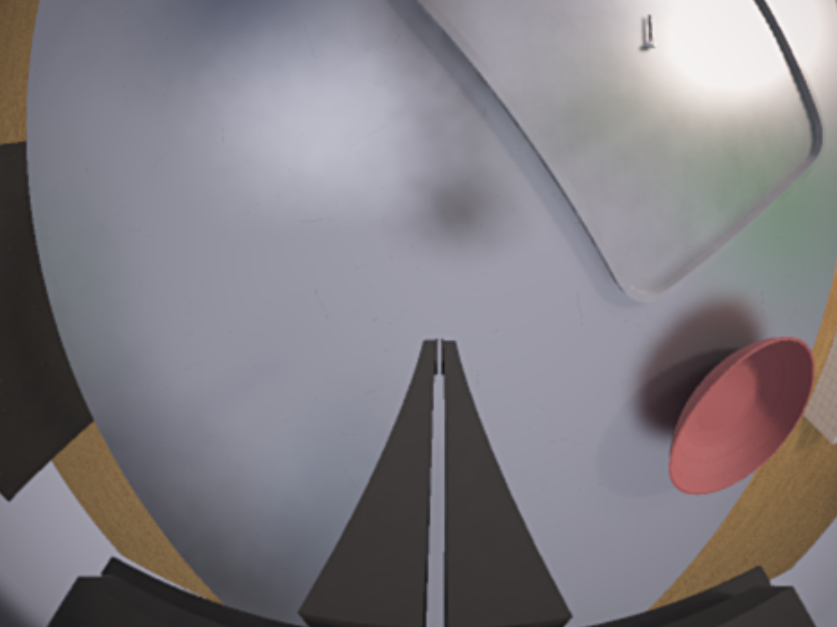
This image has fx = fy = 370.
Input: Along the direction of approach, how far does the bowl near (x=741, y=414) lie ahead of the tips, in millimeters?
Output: 98
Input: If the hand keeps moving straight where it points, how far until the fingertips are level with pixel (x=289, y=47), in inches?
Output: 4.9
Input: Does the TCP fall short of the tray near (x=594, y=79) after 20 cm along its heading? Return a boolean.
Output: false
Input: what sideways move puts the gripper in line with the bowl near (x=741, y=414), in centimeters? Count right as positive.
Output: +32.5
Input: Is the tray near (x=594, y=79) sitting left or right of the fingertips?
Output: right
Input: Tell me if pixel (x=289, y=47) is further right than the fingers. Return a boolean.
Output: false
